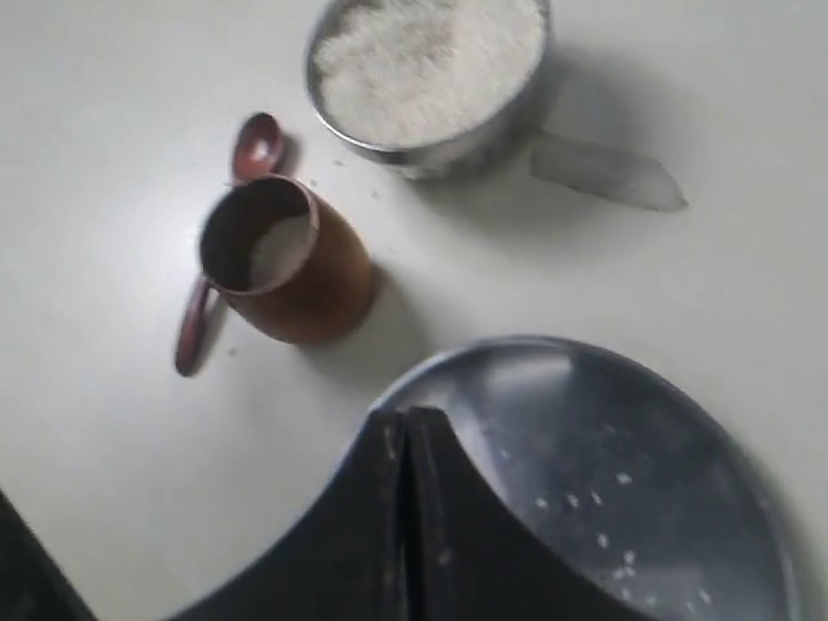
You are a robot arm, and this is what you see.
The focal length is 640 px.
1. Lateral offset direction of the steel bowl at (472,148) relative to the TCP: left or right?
My answer: right.
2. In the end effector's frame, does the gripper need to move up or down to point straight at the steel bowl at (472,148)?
You'd move up.
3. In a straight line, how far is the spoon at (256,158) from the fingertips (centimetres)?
I'd put it at 35.4cm.
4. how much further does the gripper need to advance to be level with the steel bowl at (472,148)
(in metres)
Looks like 0.223m.
